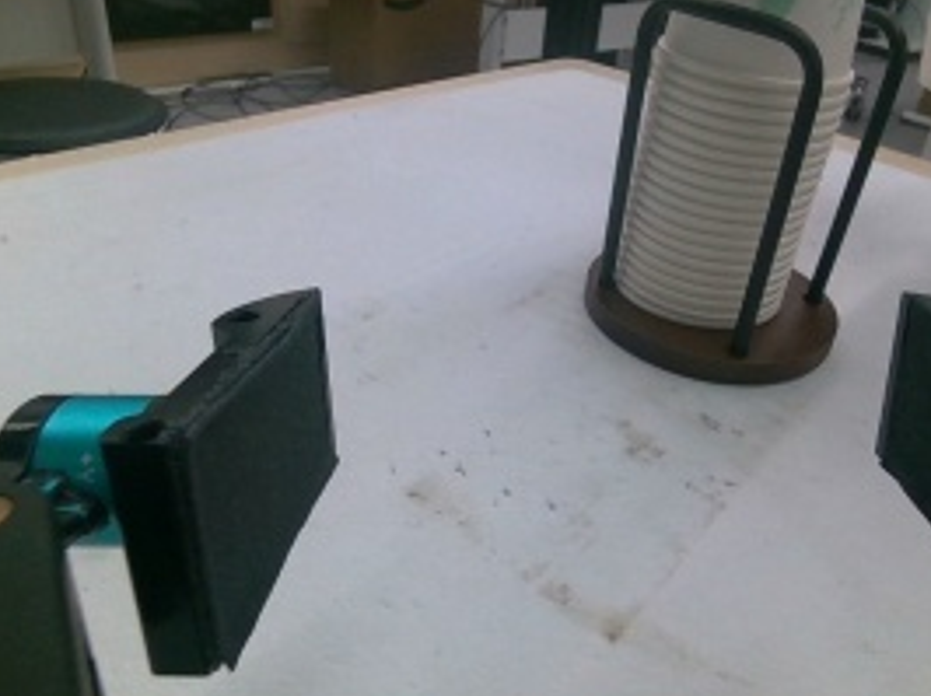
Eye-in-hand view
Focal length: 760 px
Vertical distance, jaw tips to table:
3.9 in
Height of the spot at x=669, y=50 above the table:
4.3 in
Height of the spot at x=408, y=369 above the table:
0.0 in
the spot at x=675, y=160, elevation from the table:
2.9 in
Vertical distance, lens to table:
6.4 in
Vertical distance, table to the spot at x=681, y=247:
1.7 in
